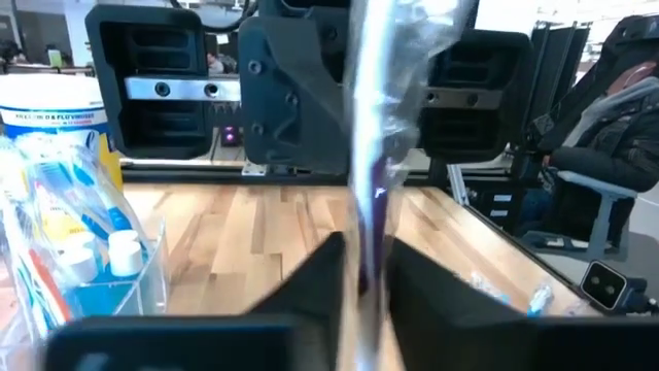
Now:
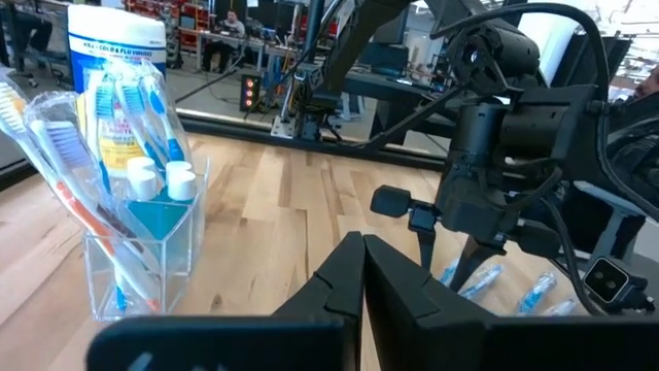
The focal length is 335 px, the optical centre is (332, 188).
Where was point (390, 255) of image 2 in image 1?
on the gripper
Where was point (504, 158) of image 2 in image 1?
moved
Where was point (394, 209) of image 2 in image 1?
moved
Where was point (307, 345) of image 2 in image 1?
on the gripper
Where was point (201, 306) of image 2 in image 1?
out of view
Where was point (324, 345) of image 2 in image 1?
on the gripper
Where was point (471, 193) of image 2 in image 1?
moved
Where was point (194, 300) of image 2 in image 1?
out of view
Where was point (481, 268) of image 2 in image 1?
hidden
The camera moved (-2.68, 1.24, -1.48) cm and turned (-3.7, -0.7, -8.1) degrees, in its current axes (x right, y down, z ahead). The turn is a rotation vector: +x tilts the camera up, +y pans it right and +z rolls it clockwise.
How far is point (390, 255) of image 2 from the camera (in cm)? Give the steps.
Same point in image 1: it moves with the camera, so can't triangulate
Depth by eye ~ 8.8 cm
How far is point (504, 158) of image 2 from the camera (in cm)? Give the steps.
Same point in image 1: it moved, so can't triangulate
Depth by eye ~ 24.8 cm
